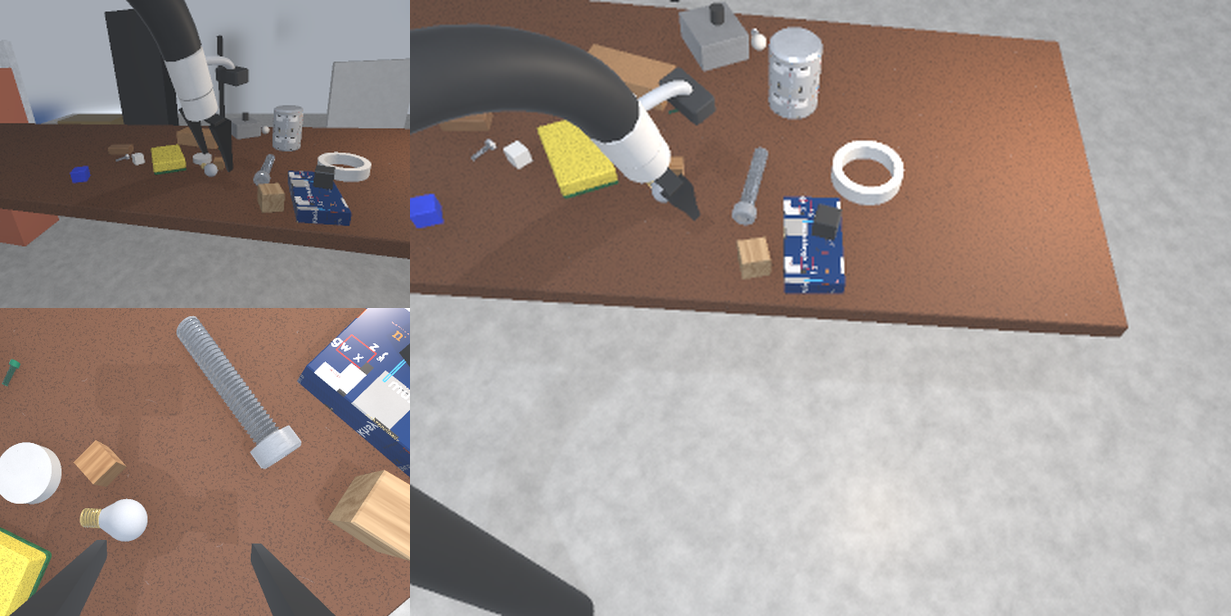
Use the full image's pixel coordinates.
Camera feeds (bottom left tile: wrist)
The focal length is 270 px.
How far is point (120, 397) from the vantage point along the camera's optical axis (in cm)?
21.8

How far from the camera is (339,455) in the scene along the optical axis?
0.201 meters

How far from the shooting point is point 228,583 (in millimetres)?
190

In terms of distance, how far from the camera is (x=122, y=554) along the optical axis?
197 mm

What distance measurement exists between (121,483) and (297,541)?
135 mm

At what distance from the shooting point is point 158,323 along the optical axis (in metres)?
0.227

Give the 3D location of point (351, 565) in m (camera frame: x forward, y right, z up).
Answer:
(0.188, 0.098, -0.070)

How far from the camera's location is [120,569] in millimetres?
195

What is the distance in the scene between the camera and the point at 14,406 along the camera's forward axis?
8.73 inches

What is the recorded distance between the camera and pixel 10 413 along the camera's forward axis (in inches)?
8.70

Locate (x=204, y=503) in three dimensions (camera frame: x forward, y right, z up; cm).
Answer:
(20.0, -0.1, -3.1)

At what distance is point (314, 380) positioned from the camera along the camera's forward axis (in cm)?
19.4

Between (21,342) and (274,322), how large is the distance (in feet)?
0.715

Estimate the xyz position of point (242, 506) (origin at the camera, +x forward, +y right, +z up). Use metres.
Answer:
(0.198, 0.026, -0.033)

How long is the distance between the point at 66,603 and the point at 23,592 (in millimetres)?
126
